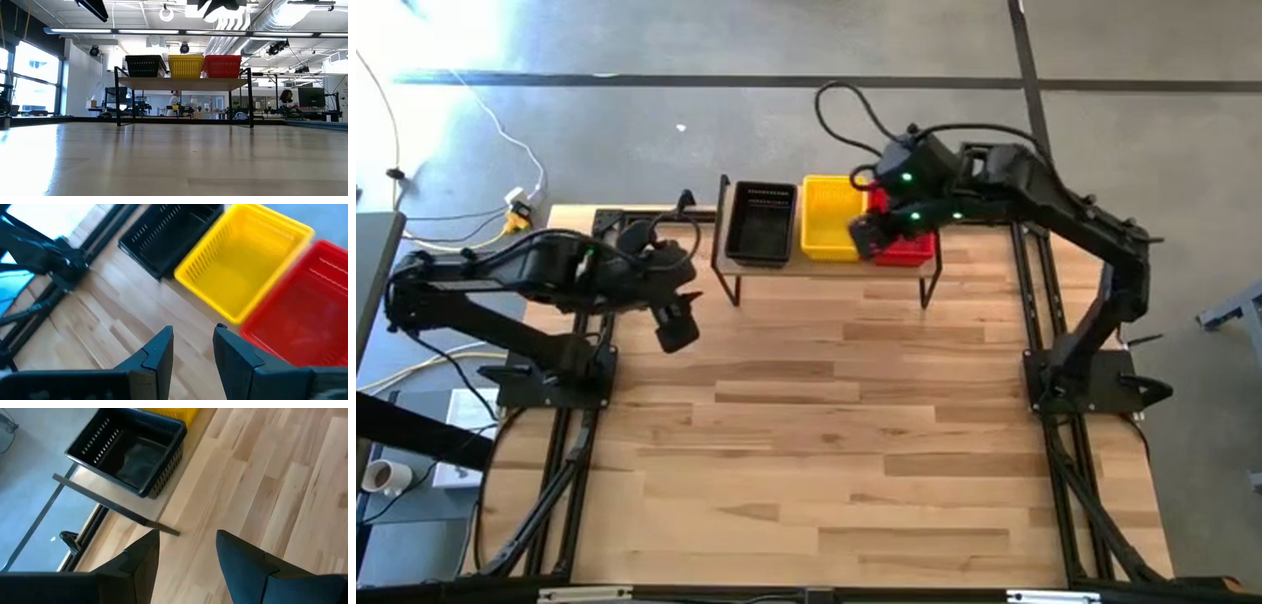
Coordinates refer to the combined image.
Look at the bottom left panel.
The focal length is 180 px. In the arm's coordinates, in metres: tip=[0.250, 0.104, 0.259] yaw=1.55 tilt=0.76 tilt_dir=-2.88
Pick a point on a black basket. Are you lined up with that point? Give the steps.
Black basket: at (130, 454)
Going straight down, the gripper lands at: (215, 564)
Offset right in the picture ≈ -0.116 m
Offset up in the picture ≈ 0.169 m
Picture right, in the arm's axes = (cos(yaw), sin(yaw)) = (cos(1.55), sin(1.55)) = (0.021, 1.000)
Picture up, in the arm's axes = (-sin(yaw), cos(yaw)) = (-1.000, 0.021)
Move = offset right × picture right + offset up × picture up = -0.116 × (0.021, 1.000) + 0.169 × (-1.000, 0.021) = (-0.171, -0.112) m
New position = tip + move = (0.250, 0.104) + (-0.171, -0.112) = (0.079, -0.008) m
Length of the move = √((-0.171)² + (-0.112)²) = 0.204 m
Lined up (within 0.02 m)? 0.204 ≥ 0.02, so no
